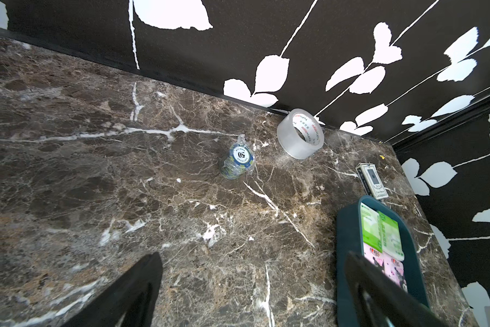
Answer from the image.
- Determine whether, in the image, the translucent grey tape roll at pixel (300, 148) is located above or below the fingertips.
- In the image, the translucent grey tape roll at pixel (300, 148) is above the fingertips.
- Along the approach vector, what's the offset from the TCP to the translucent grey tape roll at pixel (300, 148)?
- I'd say 29.0 cm.
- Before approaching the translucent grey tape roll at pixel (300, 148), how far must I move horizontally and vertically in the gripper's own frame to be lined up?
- Move 9.1 cm right and 6.7 cm down.
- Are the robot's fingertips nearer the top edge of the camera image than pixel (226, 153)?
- No.
